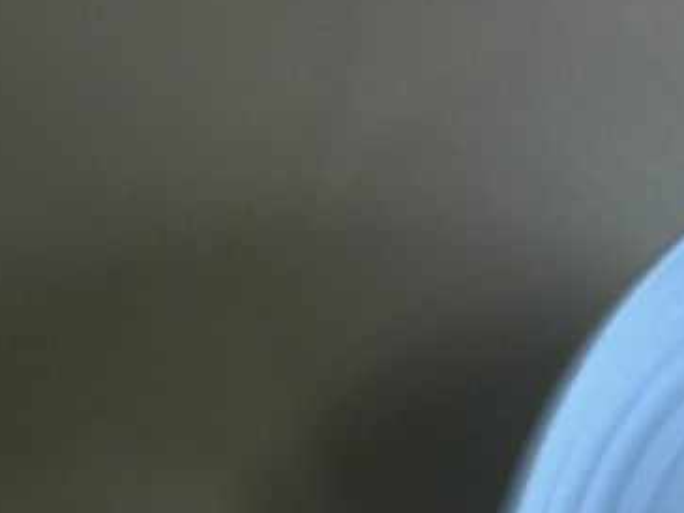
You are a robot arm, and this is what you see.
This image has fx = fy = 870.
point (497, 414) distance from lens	226 millimetres
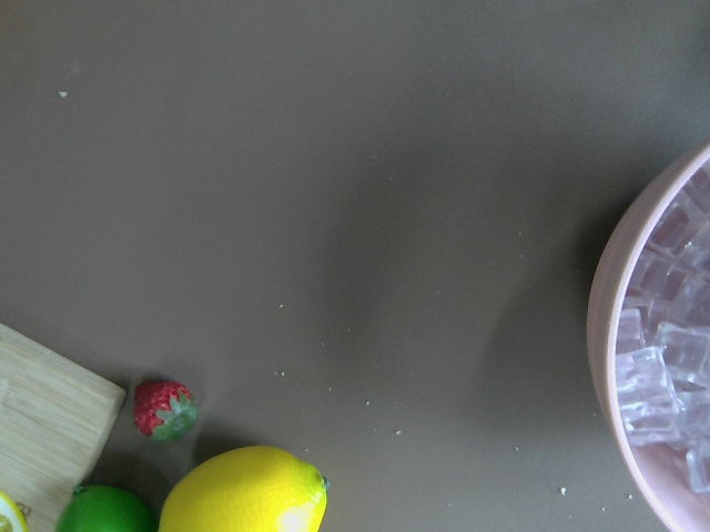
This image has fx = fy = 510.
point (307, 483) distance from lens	267 millimetres
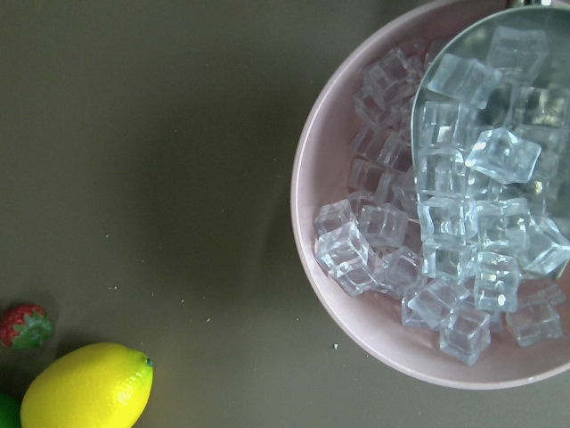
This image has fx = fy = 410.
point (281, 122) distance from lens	303 millimetres
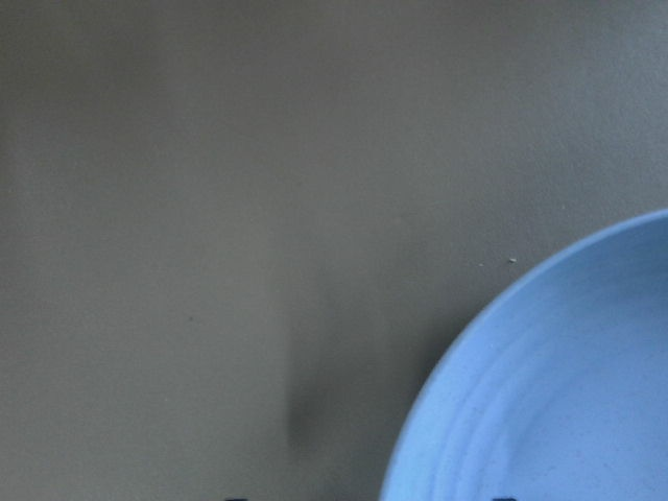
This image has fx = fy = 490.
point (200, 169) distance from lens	177 millimetres
